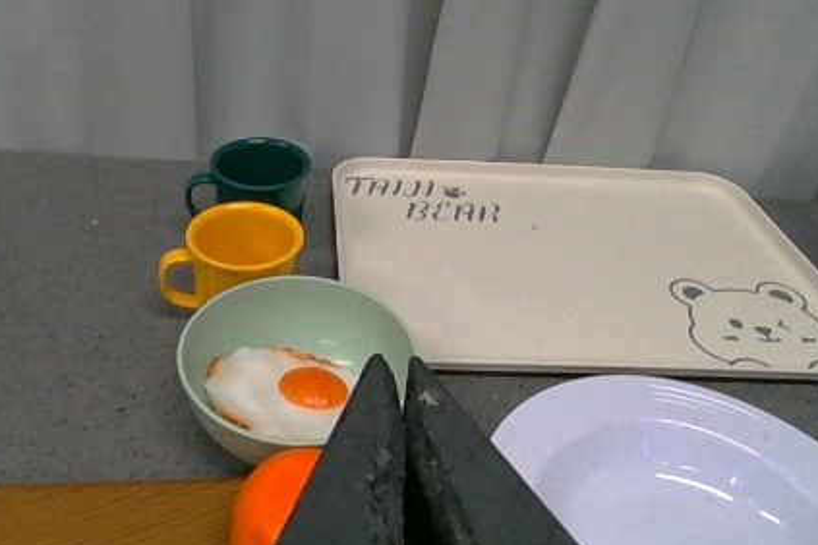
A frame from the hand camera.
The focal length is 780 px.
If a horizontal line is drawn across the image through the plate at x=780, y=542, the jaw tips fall above it.
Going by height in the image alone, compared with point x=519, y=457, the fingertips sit higher.
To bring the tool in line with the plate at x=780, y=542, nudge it right.
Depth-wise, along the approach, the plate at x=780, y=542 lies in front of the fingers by 0.19 m.
